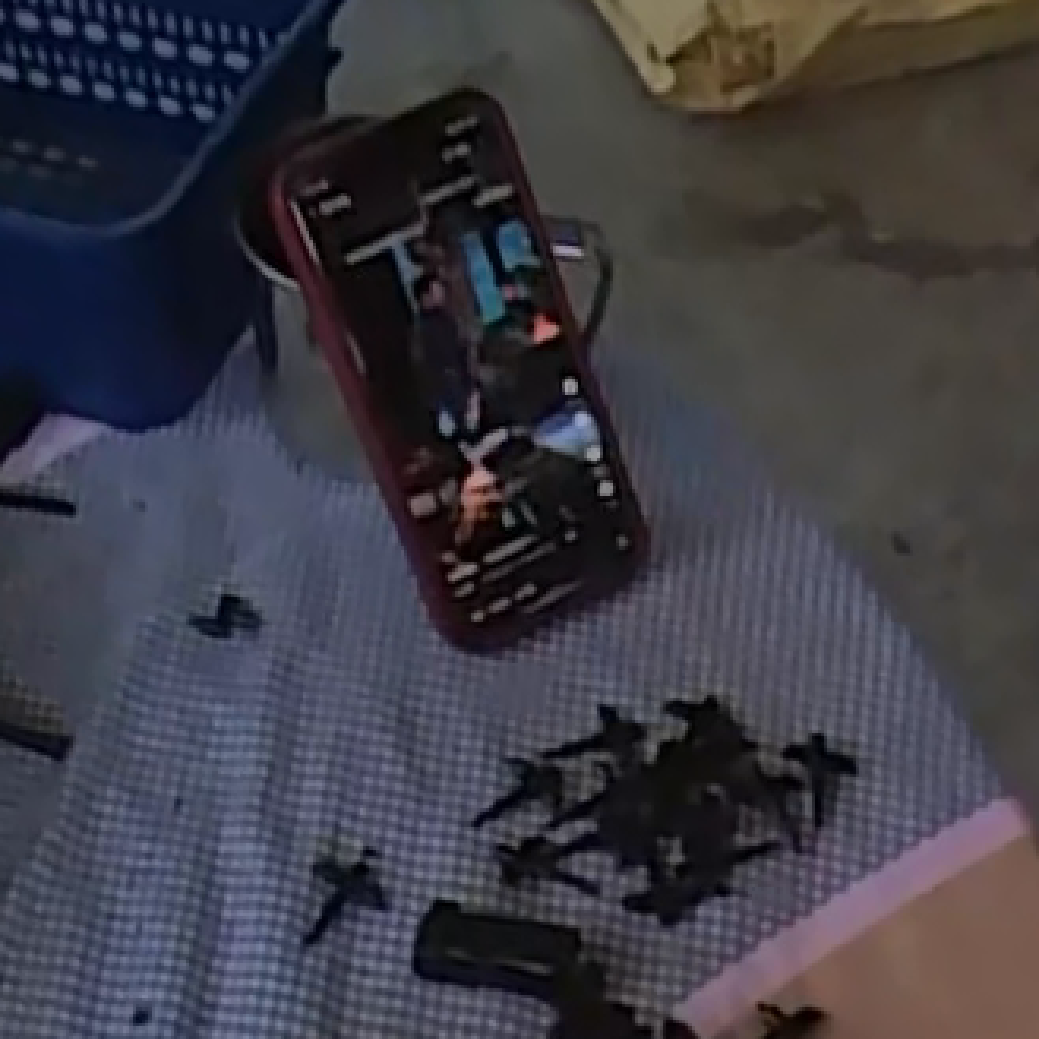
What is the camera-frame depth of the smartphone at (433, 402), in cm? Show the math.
Edge pixels: (371, 121), (560, 616)
Physical size parallel to the image plane: about 16.2 cm
Size in the image = sqrt((560 - 371)^2 + (616 - 121)^2) = 530 px
Focal length: about 1960 px
Depth = focal length * physical size / size in the image = 1960 * 16.2 / 530 = 59.9 cm
